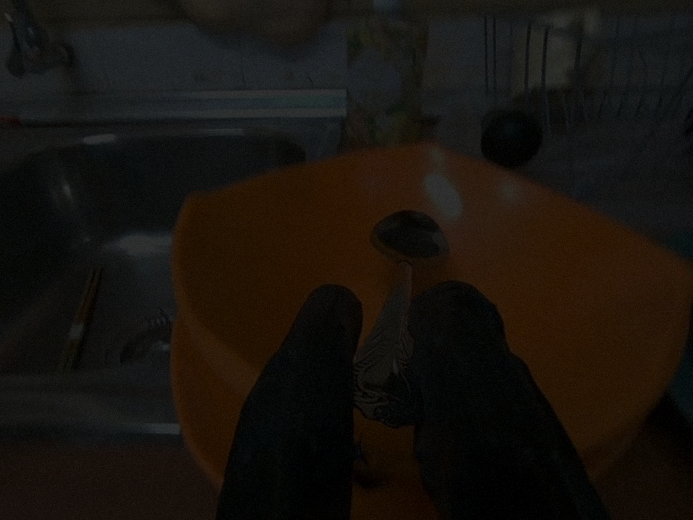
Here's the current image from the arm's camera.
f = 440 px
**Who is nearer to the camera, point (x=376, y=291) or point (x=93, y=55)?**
Point (x=376, y=291).

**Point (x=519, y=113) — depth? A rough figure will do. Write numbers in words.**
Thirteen inches.

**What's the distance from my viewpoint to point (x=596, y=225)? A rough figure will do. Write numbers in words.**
Eight inches.

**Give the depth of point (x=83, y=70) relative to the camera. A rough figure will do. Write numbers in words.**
Twenty-two inches.

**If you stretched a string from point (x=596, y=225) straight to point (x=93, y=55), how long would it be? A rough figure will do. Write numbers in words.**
Twenty-four inches.

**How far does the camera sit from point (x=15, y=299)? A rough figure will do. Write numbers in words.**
Eighteen inches.

